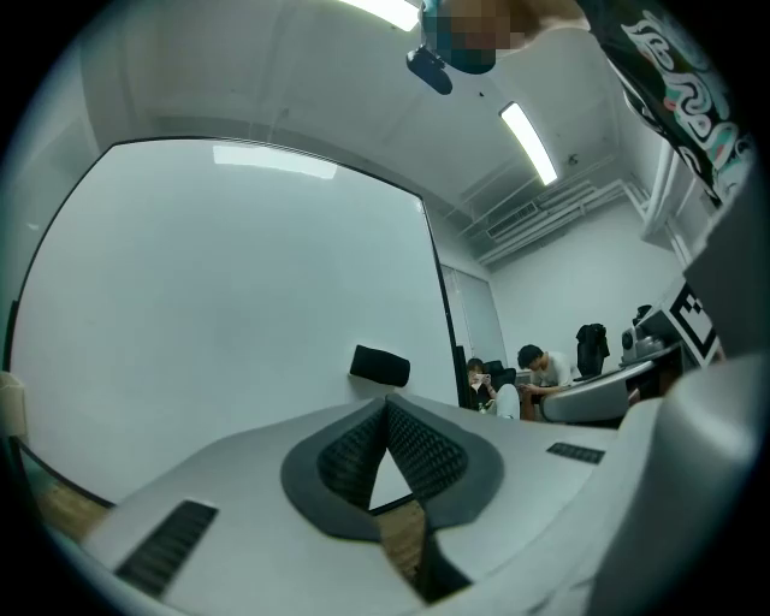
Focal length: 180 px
Find the depth of the eraser. (in cm) Answer: 29.8 cm
What gripper opening do I need for the eraser, in cm? Answer: 5.6 cm
